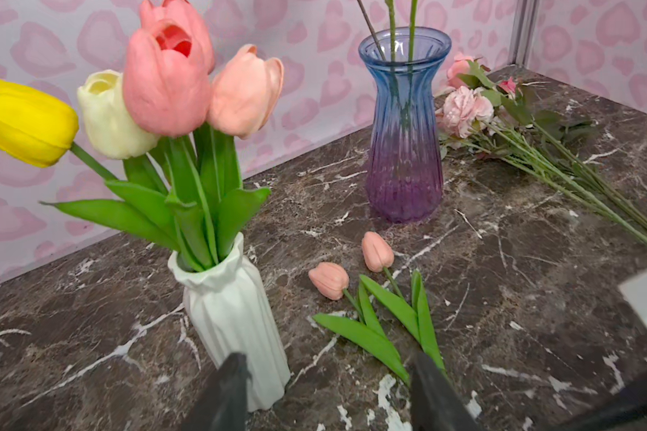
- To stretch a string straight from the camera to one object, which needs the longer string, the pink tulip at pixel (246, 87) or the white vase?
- The white vase.
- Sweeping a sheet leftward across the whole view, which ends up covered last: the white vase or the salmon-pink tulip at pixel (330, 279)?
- The white vase.
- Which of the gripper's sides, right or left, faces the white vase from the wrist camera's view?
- Left.
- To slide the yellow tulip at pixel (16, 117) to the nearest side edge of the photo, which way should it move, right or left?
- Left.
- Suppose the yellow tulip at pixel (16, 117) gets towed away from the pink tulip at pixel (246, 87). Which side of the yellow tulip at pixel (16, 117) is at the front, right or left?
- Left.
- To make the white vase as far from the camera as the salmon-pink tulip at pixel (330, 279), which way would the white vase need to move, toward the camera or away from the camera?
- Away from the camera.
